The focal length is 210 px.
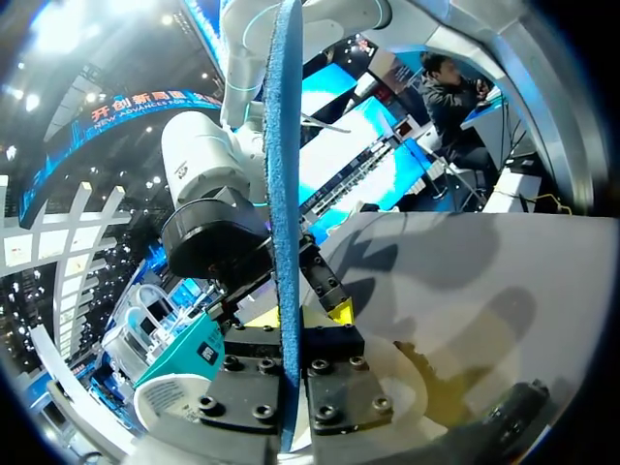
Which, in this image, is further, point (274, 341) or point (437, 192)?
point (437, 192)

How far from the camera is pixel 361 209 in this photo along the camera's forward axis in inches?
66.62

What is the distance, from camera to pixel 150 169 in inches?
174.58

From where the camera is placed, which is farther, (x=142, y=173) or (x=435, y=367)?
(x=142, y=173)

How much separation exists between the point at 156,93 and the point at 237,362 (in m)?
5.07

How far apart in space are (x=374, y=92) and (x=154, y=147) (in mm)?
6164

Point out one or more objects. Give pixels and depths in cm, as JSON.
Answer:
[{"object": "insole", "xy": [284, 194], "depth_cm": 5.6}]

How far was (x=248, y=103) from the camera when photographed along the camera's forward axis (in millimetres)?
483

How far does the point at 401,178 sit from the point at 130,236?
8.15 metres

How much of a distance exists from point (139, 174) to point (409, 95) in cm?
775.1

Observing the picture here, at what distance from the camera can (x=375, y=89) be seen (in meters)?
4.51

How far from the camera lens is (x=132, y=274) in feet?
17.67

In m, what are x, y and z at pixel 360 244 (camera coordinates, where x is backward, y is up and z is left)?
(-0.538, -0.035, -0.156)

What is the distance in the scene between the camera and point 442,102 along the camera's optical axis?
77.2cm

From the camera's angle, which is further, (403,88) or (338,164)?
(403,88)

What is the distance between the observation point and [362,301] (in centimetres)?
31.6

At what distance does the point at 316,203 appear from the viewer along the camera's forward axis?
240.4 cm

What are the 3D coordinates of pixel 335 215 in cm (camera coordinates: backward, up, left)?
(-227.6, 18.1, -36.7)
